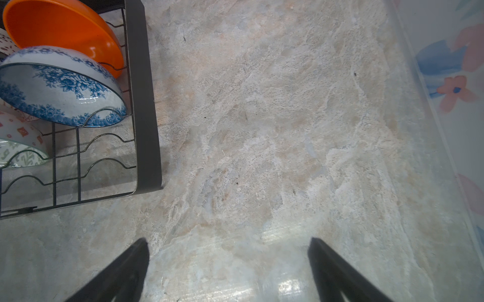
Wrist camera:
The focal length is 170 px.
1. In a per-half count of items, which half's total, left or right, does the blue flowered bowl at (54, 83) not add to?
1: left 2: right
2
2. Which way should the dish rack at (142, 129) be pushed to move it toward the nearest side edge of the photo, left or right?
1: left 2: right
1
3. Hit the dish rack at (142, 129) from its right side, as seen in the image: would it move toward the picture's middle?
1: yes 2: no
2
